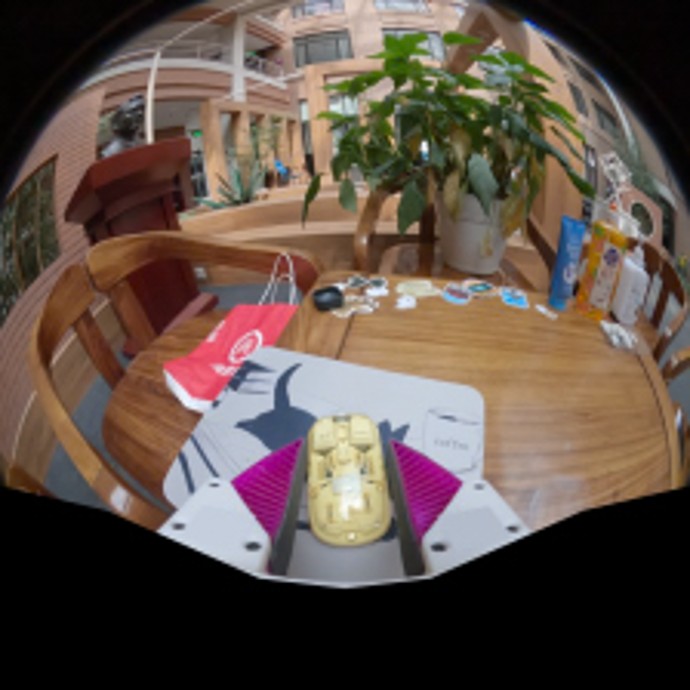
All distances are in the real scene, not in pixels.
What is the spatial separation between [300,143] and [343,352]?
7.236m

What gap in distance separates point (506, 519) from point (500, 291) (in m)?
0.415

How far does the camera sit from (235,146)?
4.038 meters

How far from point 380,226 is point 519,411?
1.388 meters

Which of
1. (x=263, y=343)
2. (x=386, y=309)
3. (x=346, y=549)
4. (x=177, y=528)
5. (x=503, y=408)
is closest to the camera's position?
(x=177, y=528)

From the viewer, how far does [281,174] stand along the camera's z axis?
16.919ft

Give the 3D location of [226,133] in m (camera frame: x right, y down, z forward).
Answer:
(-2.455, -4.337, 3.805)

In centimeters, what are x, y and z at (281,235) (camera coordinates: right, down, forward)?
(-37.0, -63.4, 145.8)

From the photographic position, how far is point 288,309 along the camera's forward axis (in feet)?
1.818

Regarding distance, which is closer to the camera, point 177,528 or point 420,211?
point 177,528

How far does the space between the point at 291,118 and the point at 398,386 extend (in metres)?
7.564

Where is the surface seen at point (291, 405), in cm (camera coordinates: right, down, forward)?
(-5.1, 5.7, 24.6)

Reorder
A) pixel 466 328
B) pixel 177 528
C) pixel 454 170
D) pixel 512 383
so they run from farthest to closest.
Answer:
pixel 454 170, pixel 466 328, pixel 512 383, pixel 177 528

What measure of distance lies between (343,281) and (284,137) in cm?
689.0

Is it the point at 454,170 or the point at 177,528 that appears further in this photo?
the point at 454,170

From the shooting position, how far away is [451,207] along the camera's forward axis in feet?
2.066

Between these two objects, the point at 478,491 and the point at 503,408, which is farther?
the point at 503,408

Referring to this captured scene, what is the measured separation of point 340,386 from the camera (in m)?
0.261

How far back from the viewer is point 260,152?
4685 mm

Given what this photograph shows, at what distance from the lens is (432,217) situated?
39.45 inches

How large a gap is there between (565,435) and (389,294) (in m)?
0.309

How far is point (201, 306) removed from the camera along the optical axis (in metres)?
1.386

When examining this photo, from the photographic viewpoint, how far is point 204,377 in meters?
0.456
